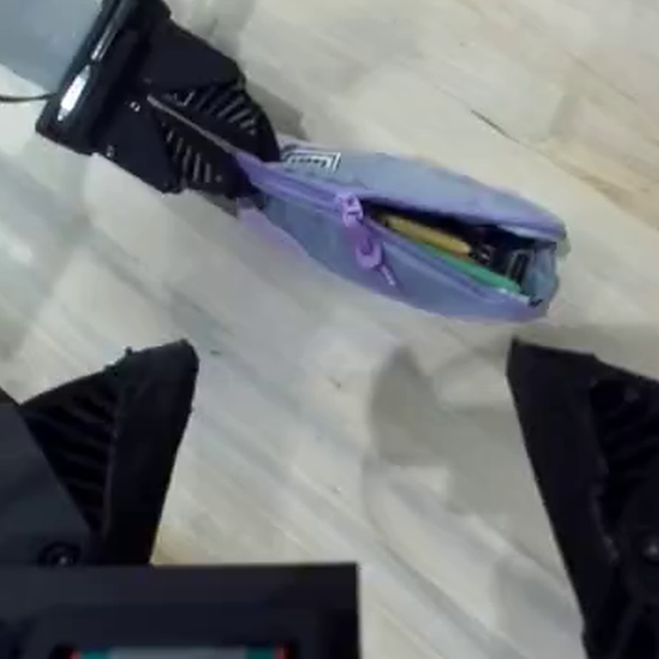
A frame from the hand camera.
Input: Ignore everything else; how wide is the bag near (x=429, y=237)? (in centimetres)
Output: 8.0cm
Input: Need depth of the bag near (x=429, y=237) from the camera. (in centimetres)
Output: 39.7cm
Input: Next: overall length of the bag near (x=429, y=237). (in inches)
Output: 7.6in
